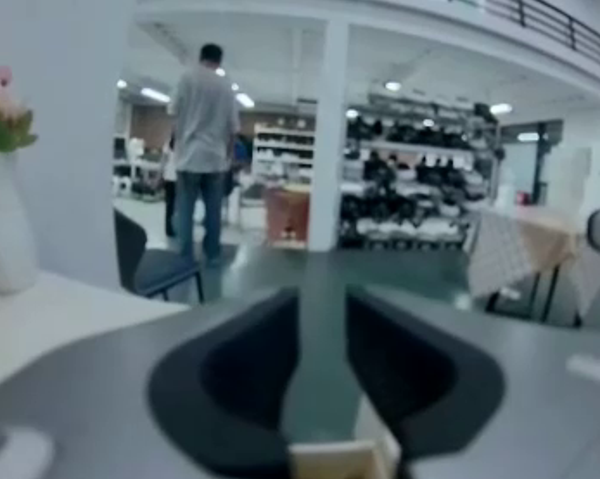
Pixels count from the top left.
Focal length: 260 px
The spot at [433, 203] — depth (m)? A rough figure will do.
2.7
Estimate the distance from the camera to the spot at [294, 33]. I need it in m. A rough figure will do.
2.4
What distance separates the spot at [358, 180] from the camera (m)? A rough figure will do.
2.5
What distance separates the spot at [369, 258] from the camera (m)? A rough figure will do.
2.5
